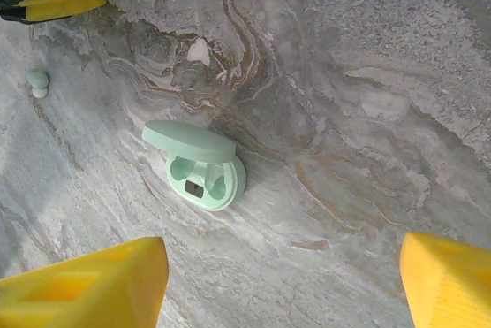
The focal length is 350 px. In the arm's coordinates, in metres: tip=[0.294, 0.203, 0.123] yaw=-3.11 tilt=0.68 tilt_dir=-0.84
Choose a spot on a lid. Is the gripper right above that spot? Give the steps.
Lid: pixel (192, 142)
Spot straight below the gripper: (375, 194)
Gap right in the image ≈ -0.085 m
Gap up in the image ≈ 0.030 m
Image right, in the arm's axes = (cos(yaw), sin(yaw)) = (cos(-3.11), sin(-3.11)) = (-1.000, -0.032)
Image up, in the arm's axes = (-sin(yaw), cos(yaw)) = (0.032, -1.000)
Move = gap right · image right + gap up · image up = -0.085 · (-1.000, -0.032) + 0.030 · (0.032, -1.000) = (0.086, -0.027) m
New position = tip + move = (0.294, 0.203) + (0.086, -0.027) = (0.380, 0.176) m
Length of the move = √(0.086² + (-0.027)²) = 0.090 m
Lined up (within 0.02 m)? 0.090 ≥ 0.02, so no
